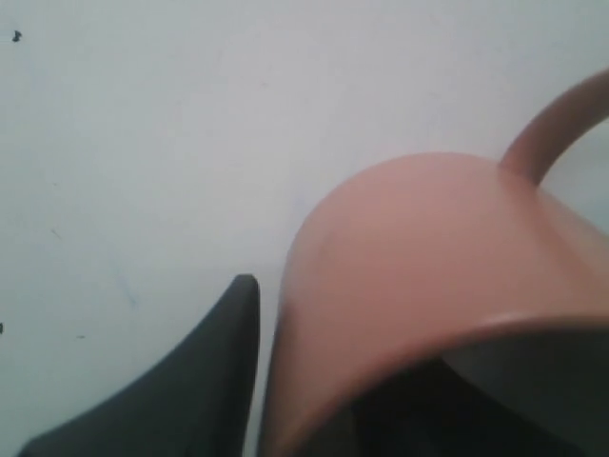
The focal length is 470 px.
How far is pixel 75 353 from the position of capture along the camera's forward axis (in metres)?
0.155

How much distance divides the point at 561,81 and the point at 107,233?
0.133 meters

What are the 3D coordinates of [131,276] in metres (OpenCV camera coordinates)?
(-0.053, 0.021, 0.146)

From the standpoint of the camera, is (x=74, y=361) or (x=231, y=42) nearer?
(x=231, y=42)

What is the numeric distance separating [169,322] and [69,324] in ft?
0.109

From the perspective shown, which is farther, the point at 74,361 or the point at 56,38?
the point at 74,361

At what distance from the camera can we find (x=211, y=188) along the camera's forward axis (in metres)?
0.136

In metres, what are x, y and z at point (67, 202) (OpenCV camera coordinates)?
(-0.070, -0.002, 0.141)

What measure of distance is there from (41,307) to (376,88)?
12.4 centimetres

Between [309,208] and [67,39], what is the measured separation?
0.264 ft

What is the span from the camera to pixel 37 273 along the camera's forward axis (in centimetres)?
14.9

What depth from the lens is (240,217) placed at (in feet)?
0.452

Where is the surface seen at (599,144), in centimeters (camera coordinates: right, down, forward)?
(7.8, -1.7, 12.5)

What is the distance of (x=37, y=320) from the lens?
0.153 m

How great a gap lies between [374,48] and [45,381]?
149 millimetres

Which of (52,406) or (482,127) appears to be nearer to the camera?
(482,127)

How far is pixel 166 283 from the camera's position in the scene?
146 millimetres

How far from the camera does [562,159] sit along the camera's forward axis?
12.7 cm

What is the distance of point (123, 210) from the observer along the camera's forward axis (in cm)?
14.0

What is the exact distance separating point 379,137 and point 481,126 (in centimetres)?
2.7

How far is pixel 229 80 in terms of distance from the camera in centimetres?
12.7
